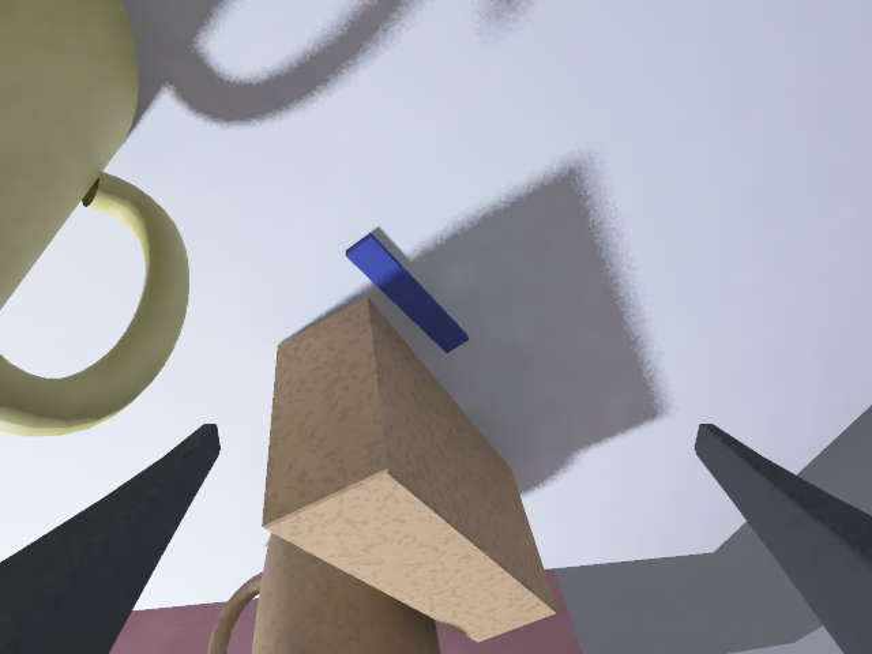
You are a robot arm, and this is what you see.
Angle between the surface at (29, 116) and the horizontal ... 90°
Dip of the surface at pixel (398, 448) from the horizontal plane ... 90°
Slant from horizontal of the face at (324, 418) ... 90°
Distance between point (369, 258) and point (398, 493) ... 8.2 centimetres
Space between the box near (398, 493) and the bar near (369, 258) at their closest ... 0.7 centimetres
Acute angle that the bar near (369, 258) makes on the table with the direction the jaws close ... 54°
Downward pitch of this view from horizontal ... 48°
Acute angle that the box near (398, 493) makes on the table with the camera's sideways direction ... 62°
